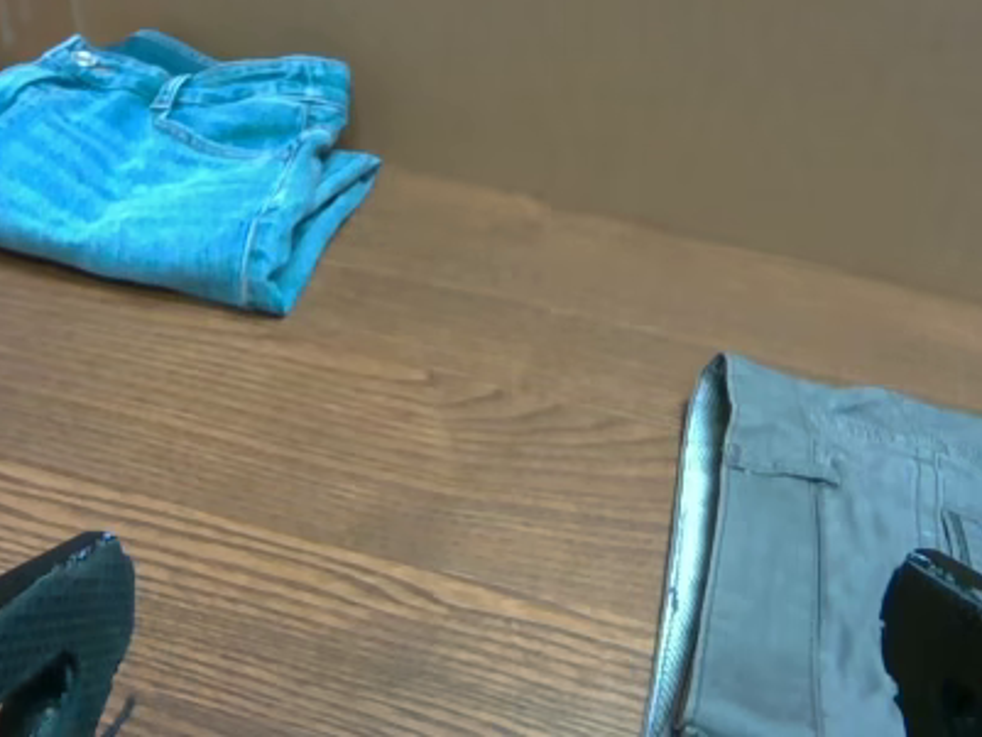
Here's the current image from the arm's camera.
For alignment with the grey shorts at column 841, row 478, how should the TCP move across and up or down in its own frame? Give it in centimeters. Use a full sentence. Move the gripper 15 cm right and 16 cm down.
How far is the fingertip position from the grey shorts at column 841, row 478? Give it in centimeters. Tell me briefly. Distance from the fingertips to the grey shorts: 31 cm.
